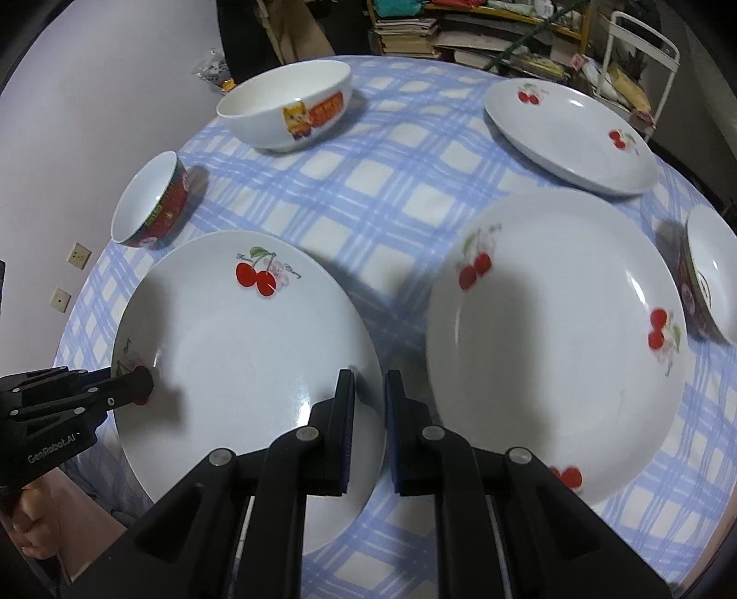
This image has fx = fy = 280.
[request] From this vantage point, how far off is the surface at (400, 158)?
A. 16.4 in B. 7.8 in
[reply] B
[request] please estimate depth for the surface at (516, 179)
A. 3.4 in B. 1.6 in C. 7.2 in
[reply] C
[request] Note to self: check how much farther the surface at (464, 110) is from the camera than the surface at (210, 315).
A. 3.7 in B. 2.2 in
[reply] B
[request] How distant is the surface at (516, 179) from the surface at (400, 158)?
A. 3.6 in B. 1.7 in
[reply] A
[request] I want to know how far the surface at (214, 411) is from the camera.
A. 3.7 in B. 1.6 in C. 5.7 in D. 2.4 in
[reply] C
